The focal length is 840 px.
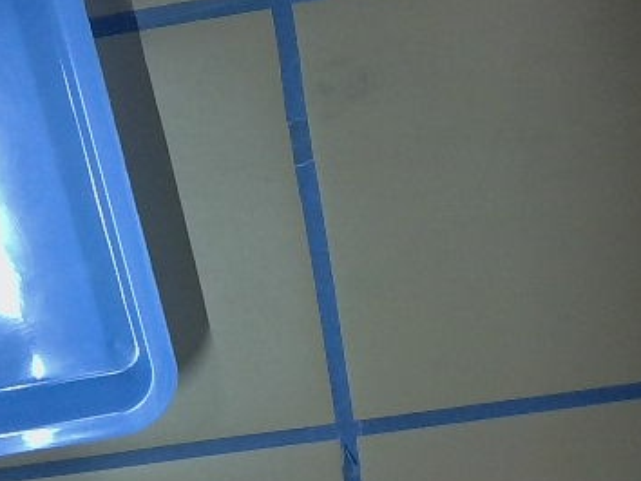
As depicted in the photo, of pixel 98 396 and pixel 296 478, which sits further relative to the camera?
pixel 296 478

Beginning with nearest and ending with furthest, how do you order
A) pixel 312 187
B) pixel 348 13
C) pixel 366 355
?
1. pixel 348 13
2. pixel 312 187
3. pixel 366 355

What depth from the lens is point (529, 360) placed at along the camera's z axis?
46.7 centimetres

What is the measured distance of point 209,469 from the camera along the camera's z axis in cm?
48.6

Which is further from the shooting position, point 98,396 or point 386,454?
point 386,454

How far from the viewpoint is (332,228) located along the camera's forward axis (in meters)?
0.443

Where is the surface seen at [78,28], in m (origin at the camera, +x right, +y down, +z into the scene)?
(-0.111, -0.098, 0.379)

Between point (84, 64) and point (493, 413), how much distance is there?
0.289m

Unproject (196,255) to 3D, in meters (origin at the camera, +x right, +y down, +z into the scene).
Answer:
(-0.066, 0.008, 0.446)

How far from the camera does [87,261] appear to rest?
0.445 meters

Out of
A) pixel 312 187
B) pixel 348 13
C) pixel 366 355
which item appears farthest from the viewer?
pixel 366 355

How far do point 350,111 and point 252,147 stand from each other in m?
0.053

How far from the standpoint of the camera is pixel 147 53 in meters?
0.413

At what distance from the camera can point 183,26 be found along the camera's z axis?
40.9cm

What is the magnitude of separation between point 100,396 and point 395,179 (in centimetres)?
19.7

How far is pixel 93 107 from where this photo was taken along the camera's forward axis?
1.279ft

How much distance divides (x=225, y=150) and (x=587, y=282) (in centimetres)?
20.5

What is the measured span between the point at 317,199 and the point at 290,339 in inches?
3.17

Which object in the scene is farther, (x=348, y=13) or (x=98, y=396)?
(x=98, y=396)

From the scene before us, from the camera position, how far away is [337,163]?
43.2cm

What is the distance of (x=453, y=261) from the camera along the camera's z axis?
0.449 metres

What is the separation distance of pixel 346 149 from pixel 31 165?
0.537ft

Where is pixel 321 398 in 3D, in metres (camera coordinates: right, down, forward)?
(0.000, 0.089, 0.473)
